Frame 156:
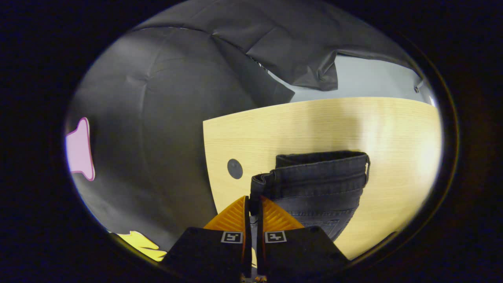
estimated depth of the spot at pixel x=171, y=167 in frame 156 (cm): 32.3
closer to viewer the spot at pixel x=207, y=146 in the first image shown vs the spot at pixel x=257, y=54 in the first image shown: spot at pixel x=207, y=146 in the first image shown
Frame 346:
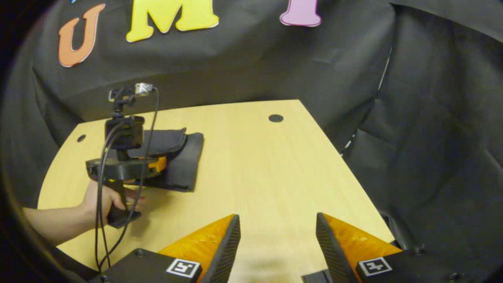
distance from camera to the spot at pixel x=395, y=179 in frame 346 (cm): 81.5
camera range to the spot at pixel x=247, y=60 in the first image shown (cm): 51.7
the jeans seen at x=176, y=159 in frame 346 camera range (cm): 50.7
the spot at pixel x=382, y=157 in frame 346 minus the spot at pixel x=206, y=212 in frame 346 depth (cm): 49.1
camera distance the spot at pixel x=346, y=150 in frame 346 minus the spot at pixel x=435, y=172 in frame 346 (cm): 47.9
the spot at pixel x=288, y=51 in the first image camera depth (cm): 52.4
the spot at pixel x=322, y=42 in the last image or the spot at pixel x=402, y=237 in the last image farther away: spot at pixel x=402, y=237 in the last image
